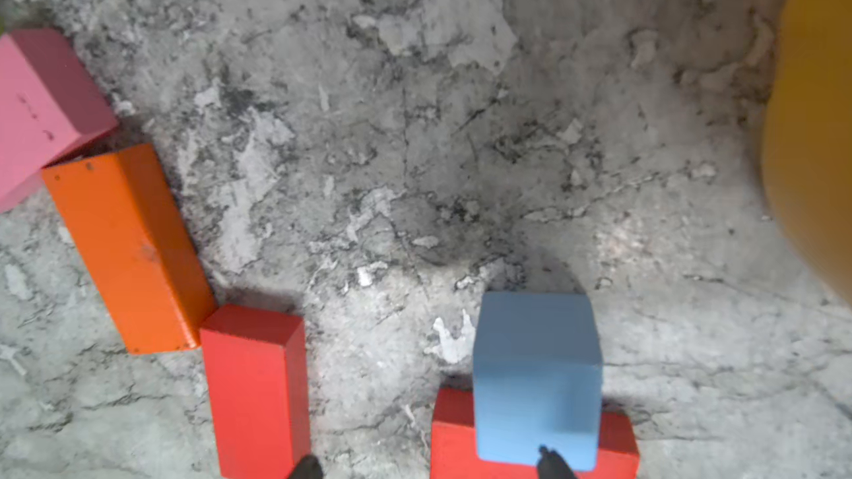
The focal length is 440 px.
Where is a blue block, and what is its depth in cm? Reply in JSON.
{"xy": [537, 351], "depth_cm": 10.4}
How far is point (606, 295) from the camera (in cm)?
12.3
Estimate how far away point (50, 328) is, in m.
0.174
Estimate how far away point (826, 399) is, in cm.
12.1
